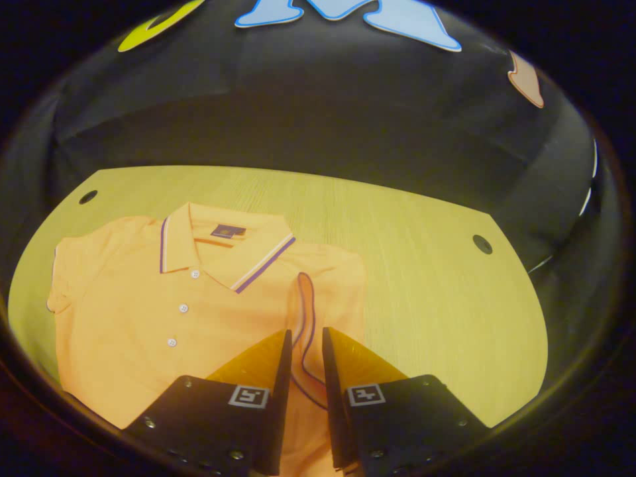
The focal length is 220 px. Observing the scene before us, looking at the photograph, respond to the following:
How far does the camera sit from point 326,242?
0.268 meters

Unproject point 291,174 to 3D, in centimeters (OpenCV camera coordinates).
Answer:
(-4.9, -13.6, 37.6)

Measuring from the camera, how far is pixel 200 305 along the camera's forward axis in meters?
0.172

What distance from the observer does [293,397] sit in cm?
11.6

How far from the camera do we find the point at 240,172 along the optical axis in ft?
1.181

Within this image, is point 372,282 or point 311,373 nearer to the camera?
point 311,373

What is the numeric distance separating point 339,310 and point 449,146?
0.378 m

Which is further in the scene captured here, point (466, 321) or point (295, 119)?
point (295, 119)

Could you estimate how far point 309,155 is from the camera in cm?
35.5

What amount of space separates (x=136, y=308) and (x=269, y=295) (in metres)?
0.150

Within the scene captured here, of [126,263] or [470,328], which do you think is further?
[470,328]

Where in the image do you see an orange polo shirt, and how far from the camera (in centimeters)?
(179,312), 16.0 centimeters

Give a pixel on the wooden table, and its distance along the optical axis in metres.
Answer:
(411, 265), 0.261 metres

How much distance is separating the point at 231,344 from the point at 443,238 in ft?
1.141

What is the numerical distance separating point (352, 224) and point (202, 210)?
0.699 ft

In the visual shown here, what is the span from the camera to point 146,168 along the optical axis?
33.9 cm

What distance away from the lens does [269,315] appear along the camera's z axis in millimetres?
179

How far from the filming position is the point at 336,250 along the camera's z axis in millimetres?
237

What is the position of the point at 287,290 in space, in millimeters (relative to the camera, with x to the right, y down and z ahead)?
(-30, 58, 199)
